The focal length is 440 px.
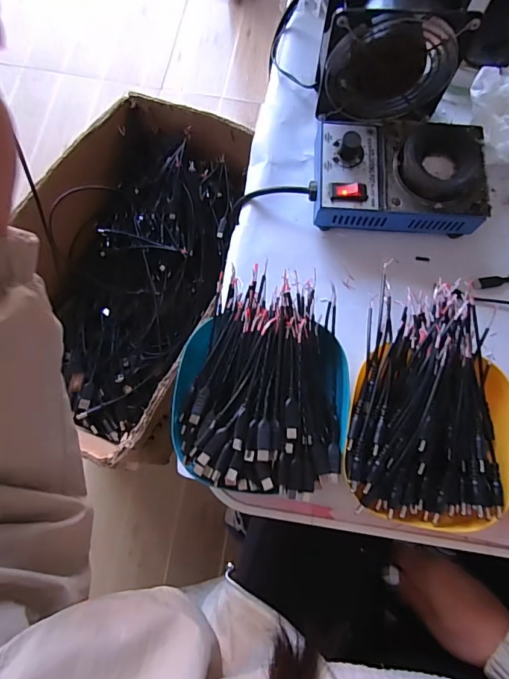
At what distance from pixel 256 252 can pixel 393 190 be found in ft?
0.437

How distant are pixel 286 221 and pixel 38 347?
0.806 ft

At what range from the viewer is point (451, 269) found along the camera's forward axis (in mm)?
403

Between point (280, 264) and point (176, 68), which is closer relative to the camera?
point (280, 264)

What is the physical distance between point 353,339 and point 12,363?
257 mm

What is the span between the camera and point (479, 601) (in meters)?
0.376

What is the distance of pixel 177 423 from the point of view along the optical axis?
0.345m

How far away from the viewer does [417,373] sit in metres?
0.338

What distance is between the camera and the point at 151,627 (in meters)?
0.274

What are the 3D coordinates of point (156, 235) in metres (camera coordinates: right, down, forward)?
(-0.141, -0.150, 0.632)

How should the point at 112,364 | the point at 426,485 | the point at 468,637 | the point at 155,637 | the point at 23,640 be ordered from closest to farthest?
the point at 23,640 < the point at 155,637 < the point at 426,485 < the point at 468,637 < the point at 112,364

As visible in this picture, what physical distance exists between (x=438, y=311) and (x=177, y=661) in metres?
0.291

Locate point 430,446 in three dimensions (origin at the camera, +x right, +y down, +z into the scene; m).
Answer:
(0.133, 0.080, 0.325)

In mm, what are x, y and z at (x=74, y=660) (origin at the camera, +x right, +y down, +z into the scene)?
(-90, 162, 229)

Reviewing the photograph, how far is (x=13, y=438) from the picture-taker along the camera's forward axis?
0.868ft

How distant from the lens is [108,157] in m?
0.624

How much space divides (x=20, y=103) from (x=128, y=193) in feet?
2.205

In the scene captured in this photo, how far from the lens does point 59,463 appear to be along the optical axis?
11.94 inches

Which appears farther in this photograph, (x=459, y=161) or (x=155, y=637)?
(x=459, y=161)

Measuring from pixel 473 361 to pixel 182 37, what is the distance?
110.9 centimetres

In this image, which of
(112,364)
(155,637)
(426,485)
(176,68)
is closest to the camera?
(155,637)

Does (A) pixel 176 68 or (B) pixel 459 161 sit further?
(A) pixel 176 68

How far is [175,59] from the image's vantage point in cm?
105.1
